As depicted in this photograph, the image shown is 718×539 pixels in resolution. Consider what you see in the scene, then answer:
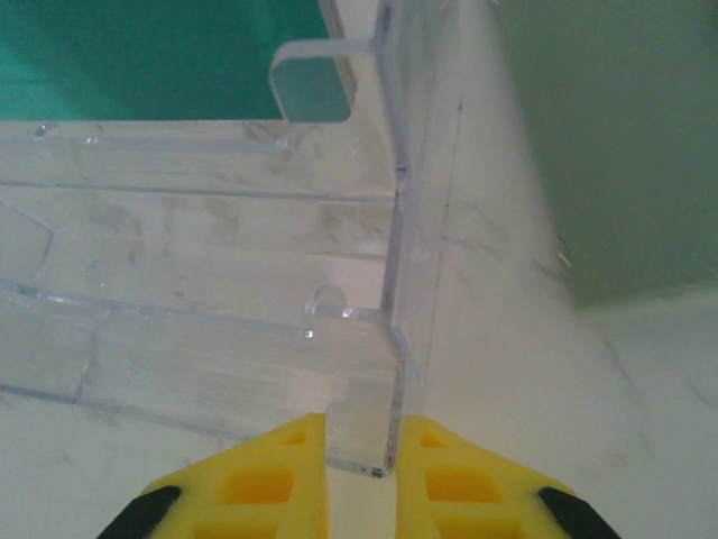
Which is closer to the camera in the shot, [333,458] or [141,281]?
[333,458]

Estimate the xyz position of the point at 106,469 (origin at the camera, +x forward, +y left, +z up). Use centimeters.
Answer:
(12.3, 7.1, -5.5)

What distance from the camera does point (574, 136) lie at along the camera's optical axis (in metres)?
0.111

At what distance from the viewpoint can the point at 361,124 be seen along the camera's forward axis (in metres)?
0.128

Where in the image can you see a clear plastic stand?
(202, 337)

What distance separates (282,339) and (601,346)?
0.256 ft

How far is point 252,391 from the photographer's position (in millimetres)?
117

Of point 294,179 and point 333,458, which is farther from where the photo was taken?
point 294,179

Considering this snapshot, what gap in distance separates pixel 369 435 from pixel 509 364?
38mm

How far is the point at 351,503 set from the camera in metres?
0.104

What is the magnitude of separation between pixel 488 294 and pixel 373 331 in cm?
3.0

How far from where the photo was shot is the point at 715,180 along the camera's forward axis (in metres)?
0.100

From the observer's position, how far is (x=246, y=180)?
0.436ft

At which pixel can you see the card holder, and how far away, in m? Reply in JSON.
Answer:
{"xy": [628, 146], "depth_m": 0.107}

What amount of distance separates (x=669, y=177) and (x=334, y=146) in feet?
0.279

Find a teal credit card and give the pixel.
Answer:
(146, 56)

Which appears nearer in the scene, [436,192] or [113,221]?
[436,192]

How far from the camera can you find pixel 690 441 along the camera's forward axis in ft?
0.298

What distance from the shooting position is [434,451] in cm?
7.5

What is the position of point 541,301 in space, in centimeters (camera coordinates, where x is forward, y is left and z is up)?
(10.4, -4.3, -0.7)
